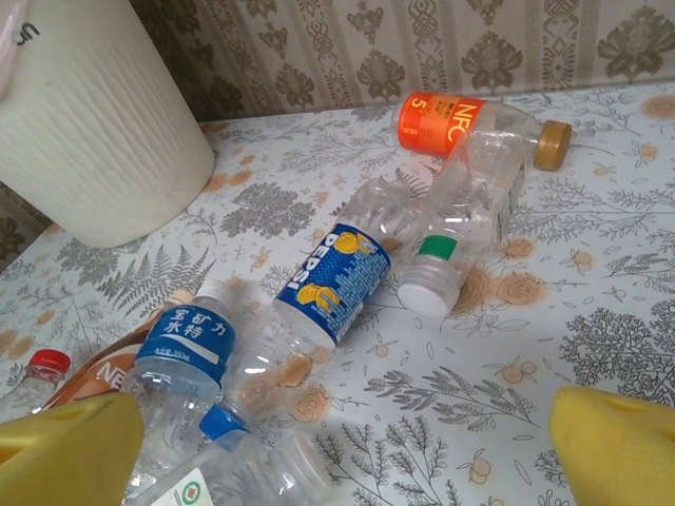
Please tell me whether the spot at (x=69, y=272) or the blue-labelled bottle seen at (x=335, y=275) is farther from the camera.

the spot at (x=69, y=272)

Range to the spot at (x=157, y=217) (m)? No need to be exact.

0.51 m

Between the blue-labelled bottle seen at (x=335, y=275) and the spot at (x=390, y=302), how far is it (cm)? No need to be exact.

6 cm

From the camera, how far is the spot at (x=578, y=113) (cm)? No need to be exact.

40 cm

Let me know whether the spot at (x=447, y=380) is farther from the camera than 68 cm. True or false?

false

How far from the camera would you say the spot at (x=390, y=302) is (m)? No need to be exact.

0.33 m

